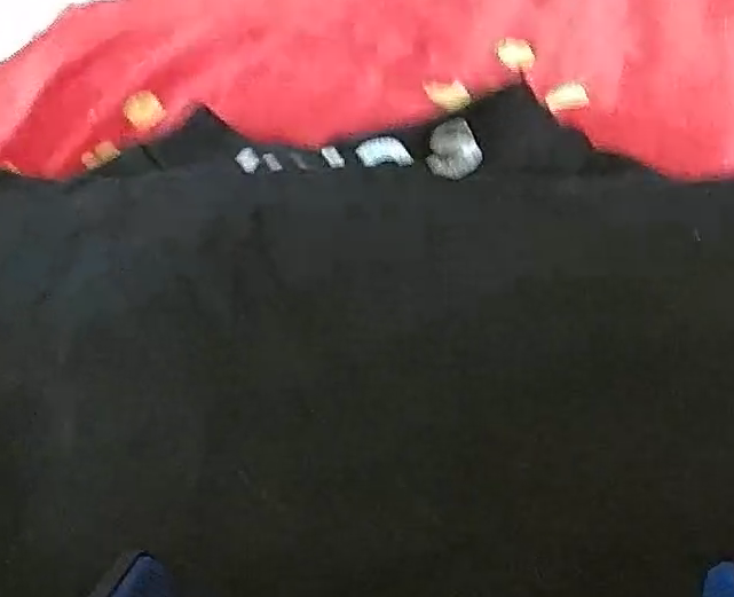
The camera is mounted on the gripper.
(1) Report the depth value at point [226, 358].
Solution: It's 18.6 centimetres away.
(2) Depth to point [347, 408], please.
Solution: The camera is 16.8 centimetres from point [347, 408].
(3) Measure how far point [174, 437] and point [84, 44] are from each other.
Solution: My estimate is 31.3 centimetres.
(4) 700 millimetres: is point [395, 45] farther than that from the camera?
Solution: No
